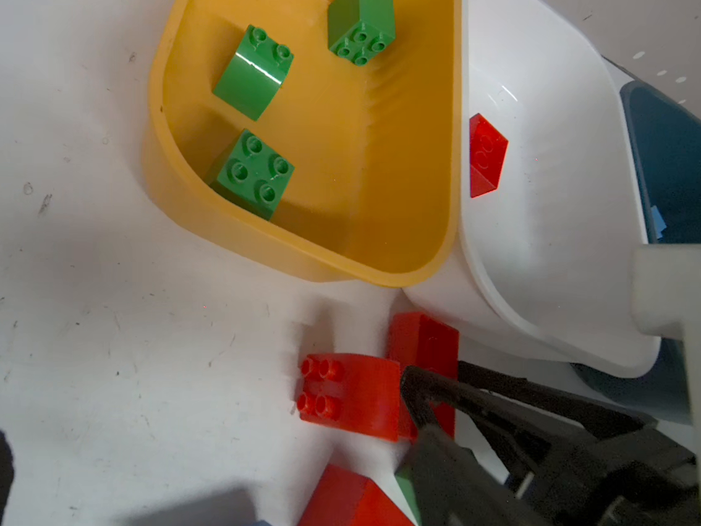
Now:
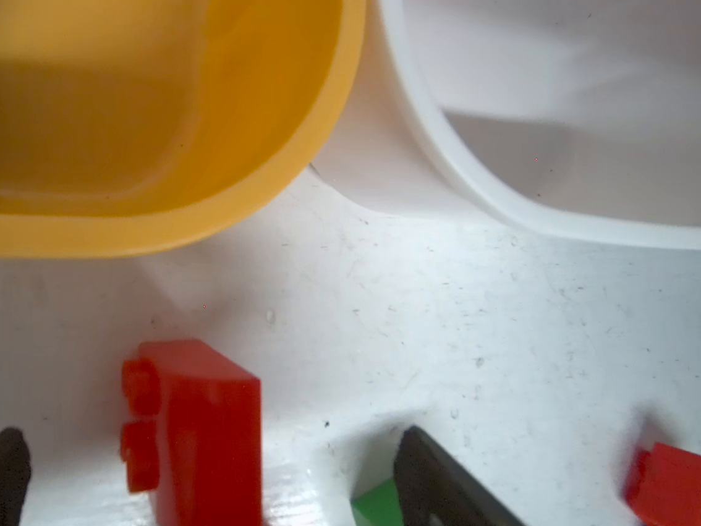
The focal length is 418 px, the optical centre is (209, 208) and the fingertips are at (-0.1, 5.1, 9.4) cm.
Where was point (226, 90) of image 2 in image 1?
[369, 235]
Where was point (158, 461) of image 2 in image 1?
[342, 403]
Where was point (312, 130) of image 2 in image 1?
[435, 263]
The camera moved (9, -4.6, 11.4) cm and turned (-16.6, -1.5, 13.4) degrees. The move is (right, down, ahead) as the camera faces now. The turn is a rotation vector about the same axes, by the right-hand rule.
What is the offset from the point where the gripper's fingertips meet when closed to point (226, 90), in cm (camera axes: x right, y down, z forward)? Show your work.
Match in image 1: (369, 235)
Lens distortion: small
Without the rotation = (369, 235) rotated by (16.6, 1.5, -13.4) degrees = (375, 71)
Shift in x = 375 - 226 = 149 px
Pixels from centre = 375 - 209 = 166 px
Depth = (focal length · move right - pixels from centre · move ahead) / shift = (418 · 9 - 166 · 11.4) / 149 = (3762 - 1892.4) / 149 = 1869.6 / 149 = 12.5 cm
Right of the camera ≈ 0.5 cm
Down from the camera ≈ -3.3 cm
Offset = (right, down, depth) - fingertips = (0.5, -3.3, 12.5) - (-0.1, 5.1, 9.4) = (0.6, -8.4, 3.1) cm
Would closing now pinch that exact spot? no
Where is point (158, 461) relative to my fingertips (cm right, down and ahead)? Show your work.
Match in image 1: (342, 403)
Lens distortion: small
Without the rotation = (342, 403) rotated by (16.6, 1.5, -13.4) degrees = (369, 238)
Shift in y = 238 - 461 = -223 px
Pixels from centre = 238 - 208 = 30 px
Depth = (focal length · move down - pixels from centre · move ahead) / shift = (418 · (-4.6) - 30 · 11.4) / (-223) = (-1922.8 - 342) / (-223) = -2264.8 / (-223) = 10.2 cm
Right of the camera ≈ -1.2 cm
Down from the camera ≈ 5.8 cm
Offset = (right, down, depth) - fingertips = (-1.2, 5.8, 10.2) - (-0.1, 5.1, 9.4) = (-1.1, 0.7, 0.8) cm
Would closing now pinch that exact spot? yes
